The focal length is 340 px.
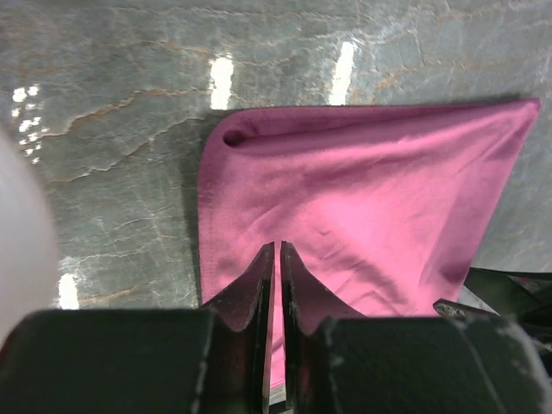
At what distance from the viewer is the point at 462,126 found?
0.223m

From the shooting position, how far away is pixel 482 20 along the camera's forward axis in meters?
0.193

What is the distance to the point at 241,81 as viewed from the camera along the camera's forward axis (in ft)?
0.510

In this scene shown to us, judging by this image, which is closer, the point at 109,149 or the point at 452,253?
the point at 109,149

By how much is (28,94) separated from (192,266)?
0.116 metres

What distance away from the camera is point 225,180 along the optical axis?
175 mm

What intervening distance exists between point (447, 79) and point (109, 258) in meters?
0.220

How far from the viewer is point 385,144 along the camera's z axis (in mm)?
203

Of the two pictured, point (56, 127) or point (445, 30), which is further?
point (445, 30)

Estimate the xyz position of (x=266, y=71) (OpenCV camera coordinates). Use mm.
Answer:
(-7, -64, 157)

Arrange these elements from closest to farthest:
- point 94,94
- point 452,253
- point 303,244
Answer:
point 94,94, point 303,244, point 452,253

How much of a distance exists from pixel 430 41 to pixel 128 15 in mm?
154

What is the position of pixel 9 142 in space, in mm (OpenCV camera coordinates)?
(-106, -26, 131)

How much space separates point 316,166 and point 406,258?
0.494 feet

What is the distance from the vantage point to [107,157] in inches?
5.85

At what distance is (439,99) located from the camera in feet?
0.692

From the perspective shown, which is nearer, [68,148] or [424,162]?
[68,148]

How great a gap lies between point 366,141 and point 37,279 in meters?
0.183

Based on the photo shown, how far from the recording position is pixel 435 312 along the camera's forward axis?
35.4 centimetres

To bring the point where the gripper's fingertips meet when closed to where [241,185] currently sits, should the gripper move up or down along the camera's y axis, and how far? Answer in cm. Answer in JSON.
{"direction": "up", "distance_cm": 3.1}

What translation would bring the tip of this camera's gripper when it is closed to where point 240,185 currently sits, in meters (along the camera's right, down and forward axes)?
(-0.020, -0.031, 0.030)

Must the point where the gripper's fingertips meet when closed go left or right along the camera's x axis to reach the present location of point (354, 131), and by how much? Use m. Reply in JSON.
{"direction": "right", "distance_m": 0.044}

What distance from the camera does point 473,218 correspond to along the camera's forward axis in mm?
299

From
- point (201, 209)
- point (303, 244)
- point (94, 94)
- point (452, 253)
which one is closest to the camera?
point (94, 94)

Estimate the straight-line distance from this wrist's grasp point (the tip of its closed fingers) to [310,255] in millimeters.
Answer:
91

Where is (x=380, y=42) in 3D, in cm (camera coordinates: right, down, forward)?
(5.2, -8.6, 17.4)

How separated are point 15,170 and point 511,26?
0.274 m
